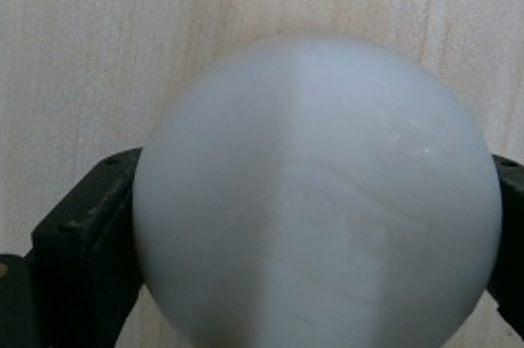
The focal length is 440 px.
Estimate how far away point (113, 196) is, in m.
0.075
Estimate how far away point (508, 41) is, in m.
0.102
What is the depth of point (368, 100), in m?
0.067
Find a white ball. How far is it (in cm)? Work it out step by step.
Location: (317, 206)
Endpoints: (191, 88), (443, 340)
Size in the image = √((443 - 191)² + (340 - 88)²) = 356 px
True size ≈ 5.9 cm
Depth = focal length × true size / size in the image = 440 × 5.9 / 356 = 7.3 cm
